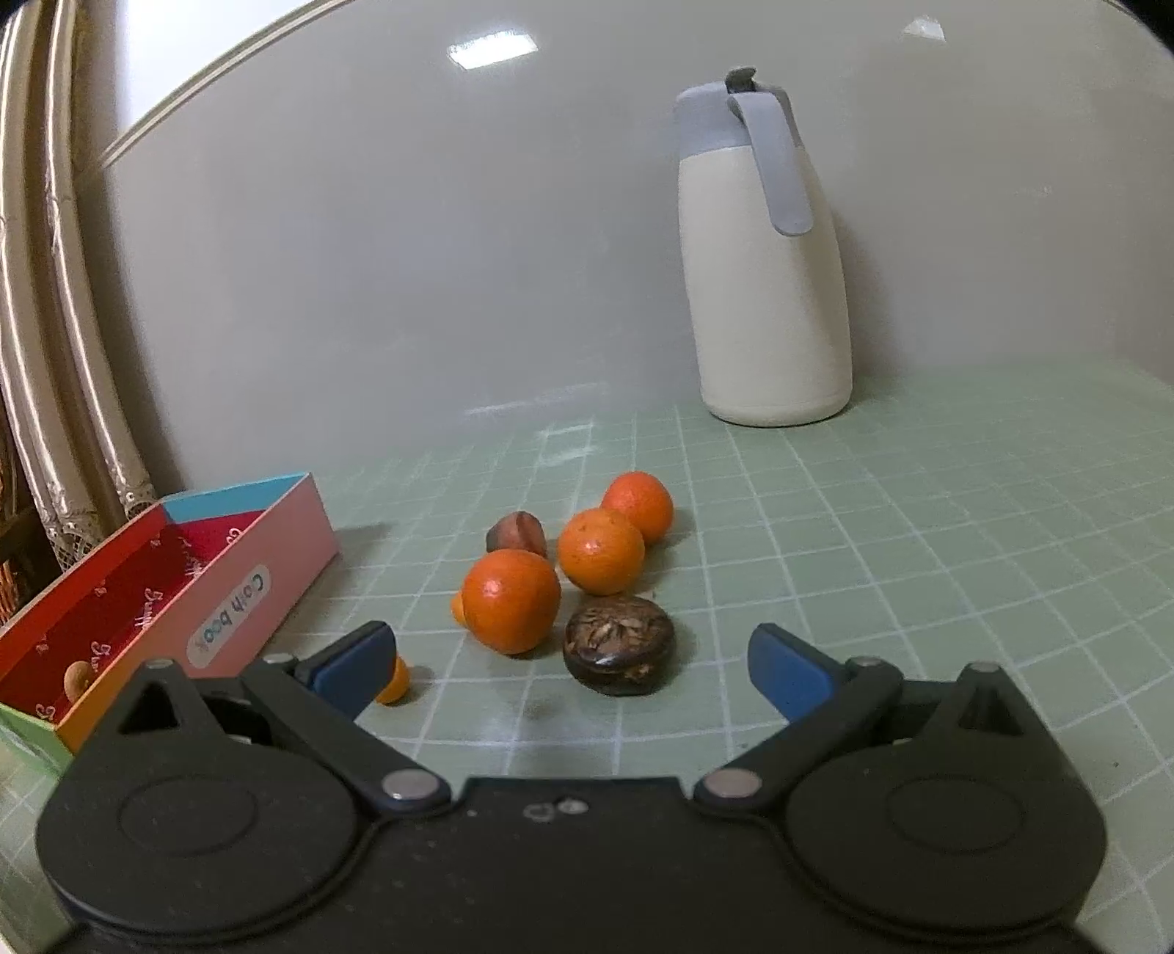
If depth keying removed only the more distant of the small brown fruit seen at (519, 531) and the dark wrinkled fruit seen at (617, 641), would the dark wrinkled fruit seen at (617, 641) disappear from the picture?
No
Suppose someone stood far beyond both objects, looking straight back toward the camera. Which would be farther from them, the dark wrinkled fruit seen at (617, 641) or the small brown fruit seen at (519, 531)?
The dark wrinkled fruit
